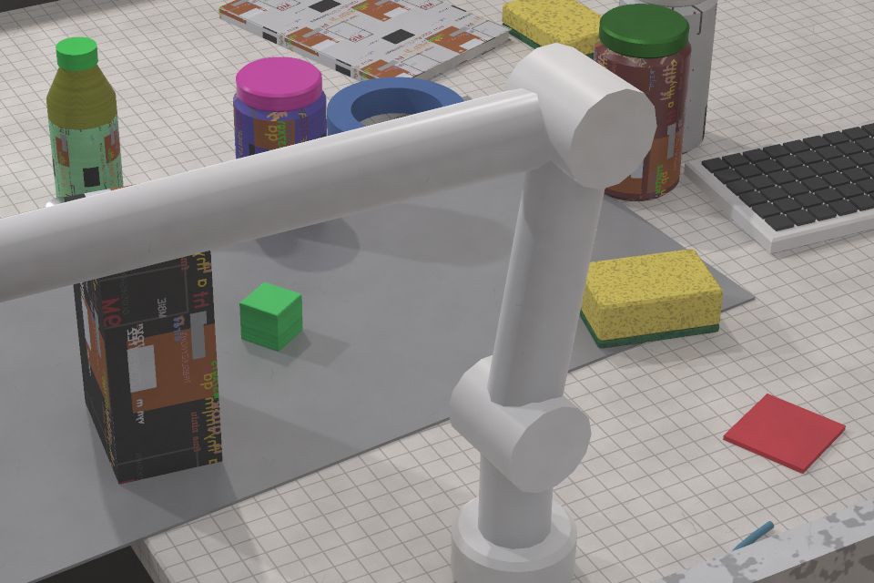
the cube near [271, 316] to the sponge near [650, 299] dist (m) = 0.3
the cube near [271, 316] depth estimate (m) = 1.4
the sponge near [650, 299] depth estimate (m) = 1.4
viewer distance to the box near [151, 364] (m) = 1.2
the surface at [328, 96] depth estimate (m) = 1.7
